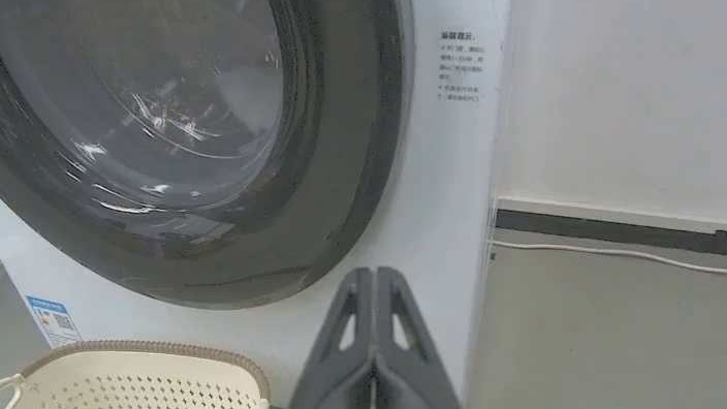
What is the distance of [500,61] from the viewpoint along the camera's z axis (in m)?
0.34

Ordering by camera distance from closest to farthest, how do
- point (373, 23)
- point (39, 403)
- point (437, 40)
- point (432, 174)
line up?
1. point (373, 23)
2. point (437, 40)
3. point (432, 174)
4. point (39, 403)

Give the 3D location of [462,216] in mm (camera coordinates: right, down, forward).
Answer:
(78, 10, 405)

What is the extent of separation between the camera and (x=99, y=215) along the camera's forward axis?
501mm

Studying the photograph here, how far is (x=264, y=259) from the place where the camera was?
439 millimetres

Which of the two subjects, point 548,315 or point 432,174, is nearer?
point 432,174

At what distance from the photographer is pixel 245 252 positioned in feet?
1.46

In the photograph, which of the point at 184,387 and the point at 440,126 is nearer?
the point at 440,126

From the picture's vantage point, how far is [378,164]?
0.35 m

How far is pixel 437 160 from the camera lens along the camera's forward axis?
388 millimetres

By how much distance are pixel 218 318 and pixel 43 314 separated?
11.82 inches

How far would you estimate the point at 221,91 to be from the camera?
0.47m

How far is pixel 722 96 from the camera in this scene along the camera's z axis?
78.2 cm

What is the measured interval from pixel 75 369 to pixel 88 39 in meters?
0.37

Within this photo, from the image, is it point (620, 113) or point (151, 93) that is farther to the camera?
point (620, 113)

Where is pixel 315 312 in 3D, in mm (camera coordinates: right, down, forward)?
(-50, 112, 514)

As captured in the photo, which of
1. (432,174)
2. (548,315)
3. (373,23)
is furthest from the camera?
(548,315)

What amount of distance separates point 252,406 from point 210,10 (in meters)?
0.41

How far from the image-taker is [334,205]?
38.0 centimetres

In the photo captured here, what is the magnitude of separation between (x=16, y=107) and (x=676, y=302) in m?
0.94

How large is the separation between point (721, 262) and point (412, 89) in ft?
2.64

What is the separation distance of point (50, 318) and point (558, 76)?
853mm

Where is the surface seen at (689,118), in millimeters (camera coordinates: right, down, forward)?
(517, -137, 809)
